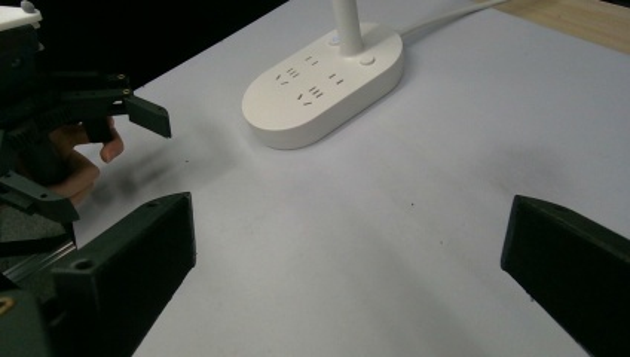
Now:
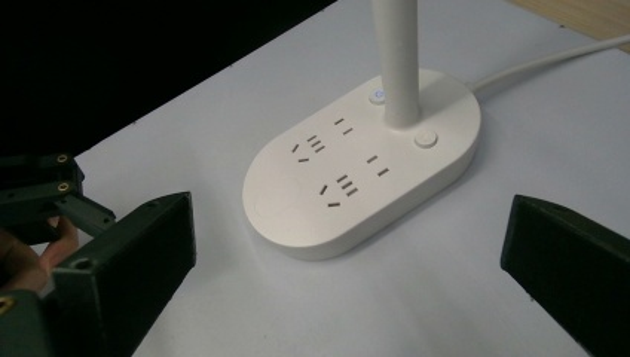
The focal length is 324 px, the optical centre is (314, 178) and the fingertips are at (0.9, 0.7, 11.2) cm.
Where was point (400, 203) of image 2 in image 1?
[352, 99]
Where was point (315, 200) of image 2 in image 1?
[294, 102]
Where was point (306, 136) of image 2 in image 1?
[286, 69]
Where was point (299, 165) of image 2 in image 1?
[281, 86]
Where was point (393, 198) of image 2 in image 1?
[347, 95]
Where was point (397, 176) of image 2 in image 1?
[349, 82]
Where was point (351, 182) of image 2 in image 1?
[318, 90]
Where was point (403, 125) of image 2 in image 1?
[351, 54]
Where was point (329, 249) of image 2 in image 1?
[305, 134]
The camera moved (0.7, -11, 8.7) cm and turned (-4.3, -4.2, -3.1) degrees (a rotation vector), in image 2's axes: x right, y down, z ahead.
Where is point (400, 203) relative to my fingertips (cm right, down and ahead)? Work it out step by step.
In image 1: (352, 99)
Lens distortion: small
Corrected for the turn = (352, 99) rotated by (4.3, 4.2, 3.1) degrees = (382, 75)
Disparity in y = 75 - 203 = -128 px
Pixels from centre = 75 - 178 = -103 px
Depth = (focal length * move down - pixels from centre * move ahead) / disparity = (324 * (-11) - (-103) * 8.7) / (-128) = (-3564 - (-896.1)) / (-128) = -2667.9 / (-128) = 20.8 cm
Right of the camera = (x - centre x) * depth / focal length = (400 - 314) * 20.8 / 324 = 5.5 cm
Down from the camera = (y - centre y) * depth / focal length = (203 - 178) * 20.8 / 324 = 1.6 cm
From the fingertips = (right, down, depth) - fingertips = (5.5, 1.6, 20.8) - (0.9, 0.7, 11.2) = (4.6, 0.9, 9.6) cm
Is that point where the fingertips would close? no
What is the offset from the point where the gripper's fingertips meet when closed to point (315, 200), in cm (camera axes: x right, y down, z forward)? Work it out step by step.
In image 1: (294, 102)
Lens distortion: small
Corrected for the turn = (294, 102) rotated by (4.3, 4.2, 3.1) degrees = (322, 76)
Disparity in y = 76 - 200 = -124 px
Pixels from centre = 76 - 178 = -102 px
Depth = (focal length * move down - pixels from centre * move ahead) / disparity = (324 * (-11) - (-102) * 8.7) / (-124) = (-3564 - (-887.4)) / (-124) = -2676.6 / (-124) = 21.6 cm
Right of the camera = (x - centre x) * depth / focal length = (315 - 314) * 21.6 / 324 = 0.1 cm
Down from the camera = (y - centre y) * depth / focal length = (200 - 178) * 21.6 / 324 = 1.5 cm
From the fingertips = (right, down, depth) - fingertips = (0.1, 1.5, 21.6) - (0.9, 0.7, 11.2) = (-0.8, 0.8, 10.4) cm
Is that point where the fingertips would close? no
